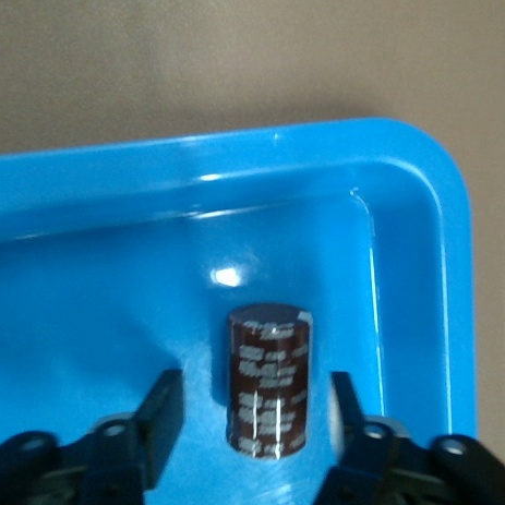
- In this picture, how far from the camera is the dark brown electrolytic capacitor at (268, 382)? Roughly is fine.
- 14 cm.
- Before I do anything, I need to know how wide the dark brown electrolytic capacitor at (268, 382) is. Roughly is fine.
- 3 cm.
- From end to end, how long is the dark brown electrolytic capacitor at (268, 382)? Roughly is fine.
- 5 cm.
